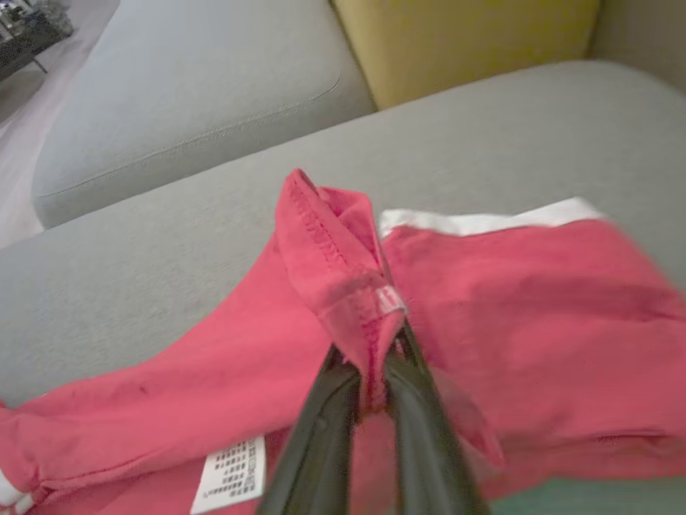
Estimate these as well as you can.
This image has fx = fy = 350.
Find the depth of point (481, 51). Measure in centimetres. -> About 46.0 centimetres
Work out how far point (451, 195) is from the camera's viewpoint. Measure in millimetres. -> About 275 millimetres
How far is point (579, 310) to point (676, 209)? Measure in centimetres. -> About 13.6 centimetres
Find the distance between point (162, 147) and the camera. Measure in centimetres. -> About 52.3 centimetres
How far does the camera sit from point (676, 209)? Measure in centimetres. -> About 22.4 centimetres
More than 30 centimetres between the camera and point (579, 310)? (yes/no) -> No
